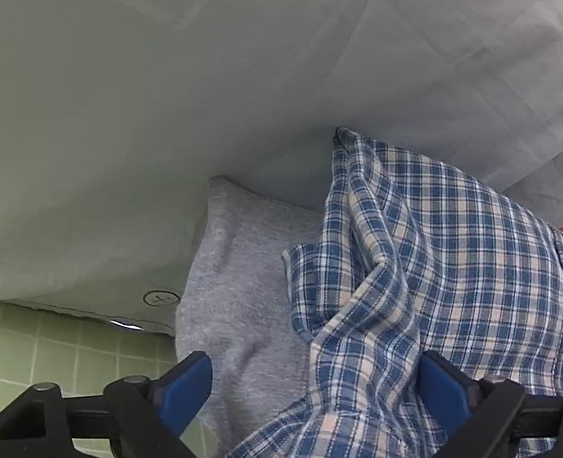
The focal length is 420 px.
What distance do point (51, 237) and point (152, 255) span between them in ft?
0.205

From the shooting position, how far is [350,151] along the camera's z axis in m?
0.169

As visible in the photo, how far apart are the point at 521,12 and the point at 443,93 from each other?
0.177ft

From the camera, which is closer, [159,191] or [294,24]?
[294,24]

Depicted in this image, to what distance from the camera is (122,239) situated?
22.5 cm

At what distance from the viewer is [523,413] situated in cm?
7.6

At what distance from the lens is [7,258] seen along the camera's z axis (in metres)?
0.222

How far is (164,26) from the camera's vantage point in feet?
0.456

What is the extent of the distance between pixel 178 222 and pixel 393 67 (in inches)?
5.23

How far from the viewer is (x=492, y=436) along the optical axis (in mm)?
65

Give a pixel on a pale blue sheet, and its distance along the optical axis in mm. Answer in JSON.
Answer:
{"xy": [259, 38], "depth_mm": 148}

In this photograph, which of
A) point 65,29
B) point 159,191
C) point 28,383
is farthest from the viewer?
point 28,383

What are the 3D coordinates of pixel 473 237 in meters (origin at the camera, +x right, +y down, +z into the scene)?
(0.082, 0.003, 0.166)

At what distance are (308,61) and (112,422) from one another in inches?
5.58

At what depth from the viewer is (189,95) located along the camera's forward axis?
0.163m

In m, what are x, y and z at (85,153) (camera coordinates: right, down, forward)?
(-0.091, -0.036, 0.177)

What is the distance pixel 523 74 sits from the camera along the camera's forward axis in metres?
0.163

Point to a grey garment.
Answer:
(242, 268)

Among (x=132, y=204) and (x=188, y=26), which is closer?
(x=188, y=26)
